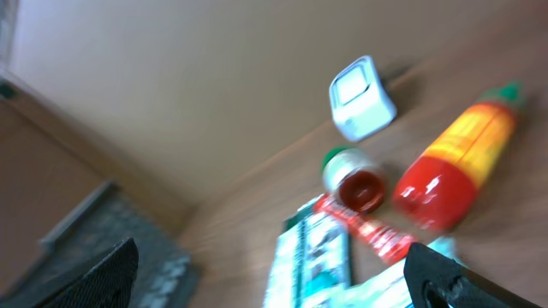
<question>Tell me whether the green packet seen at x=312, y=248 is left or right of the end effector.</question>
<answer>Right</answer>
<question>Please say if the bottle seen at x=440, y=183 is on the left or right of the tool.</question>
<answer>Right</answer>
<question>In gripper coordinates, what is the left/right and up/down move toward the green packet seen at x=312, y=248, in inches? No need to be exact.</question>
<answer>2 in right and 8 in down</answer>
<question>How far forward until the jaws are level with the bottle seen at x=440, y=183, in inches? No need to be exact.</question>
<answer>5 in</answer>
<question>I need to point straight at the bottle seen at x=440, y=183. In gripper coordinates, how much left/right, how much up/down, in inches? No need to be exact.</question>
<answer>6 in right and 2 in down</answer>
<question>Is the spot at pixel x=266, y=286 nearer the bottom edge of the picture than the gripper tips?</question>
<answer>Yes</answer>
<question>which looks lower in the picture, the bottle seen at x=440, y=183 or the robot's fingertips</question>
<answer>The robot's fingertips</answer>
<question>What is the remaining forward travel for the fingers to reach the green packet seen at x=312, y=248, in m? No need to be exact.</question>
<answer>0.21 m</answer>
